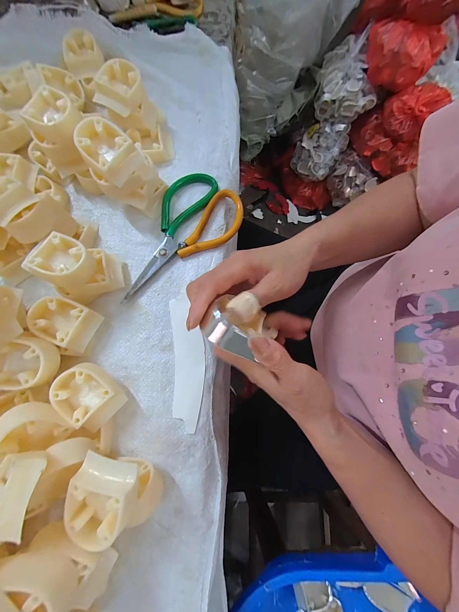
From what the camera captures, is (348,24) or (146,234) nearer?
(146,234)

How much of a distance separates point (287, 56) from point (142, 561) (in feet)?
3.873

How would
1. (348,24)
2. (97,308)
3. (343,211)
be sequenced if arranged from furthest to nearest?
(348,24) > (97,308) > (343,211)

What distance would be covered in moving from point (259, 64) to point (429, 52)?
51.9cm

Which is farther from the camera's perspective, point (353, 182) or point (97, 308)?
point (353, 182)

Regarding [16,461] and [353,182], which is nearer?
[16,461]

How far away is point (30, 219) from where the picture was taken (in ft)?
0.815

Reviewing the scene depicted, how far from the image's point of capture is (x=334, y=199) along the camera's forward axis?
1.037m

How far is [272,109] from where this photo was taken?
856 millimetres

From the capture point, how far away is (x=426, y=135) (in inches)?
9.63

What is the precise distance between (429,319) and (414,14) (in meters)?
1.080

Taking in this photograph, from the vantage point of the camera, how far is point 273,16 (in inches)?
27.07

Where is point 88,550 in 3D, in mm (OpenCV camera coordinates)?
(-105, 181, 179)

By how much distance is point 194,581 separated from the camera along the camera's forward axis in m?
0.224

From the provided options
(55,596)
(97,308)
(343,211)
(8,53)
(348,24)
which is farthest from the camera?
(348,24)

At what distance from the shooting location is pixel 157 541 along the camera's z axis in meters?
0.231

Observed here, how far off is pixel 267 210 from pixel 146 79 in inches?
32.54

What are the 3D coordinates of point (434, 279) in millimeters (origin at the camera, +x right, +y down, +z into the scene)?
(162, -21, 189)

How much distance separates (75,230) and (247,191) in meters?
1.012

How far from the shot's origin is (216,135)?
1.130 ft

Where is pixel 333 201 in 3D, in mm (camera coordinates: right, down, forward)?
(452, -452, 1042)

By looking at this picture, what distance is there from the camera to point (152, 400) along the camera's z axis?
0.264 metres

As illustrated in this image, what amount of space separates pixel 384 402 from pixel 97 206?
402 millimetres
